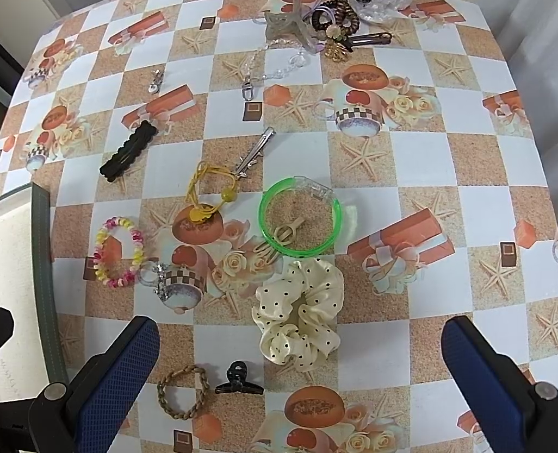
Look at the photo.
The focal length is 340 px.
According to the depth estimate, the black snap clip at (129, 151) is 35.4cm from the camera.
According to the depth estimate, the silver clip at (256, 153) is 33.4cm from the camera.
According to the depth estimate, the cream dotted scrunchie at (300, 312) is 26.7cm from the camera.
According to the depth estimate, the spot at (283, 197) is 32.5cm from the camera.
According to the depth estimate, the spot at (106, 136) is 37.0cm from the camera.
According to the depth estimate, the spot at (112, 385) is 7.9cm from the camera.
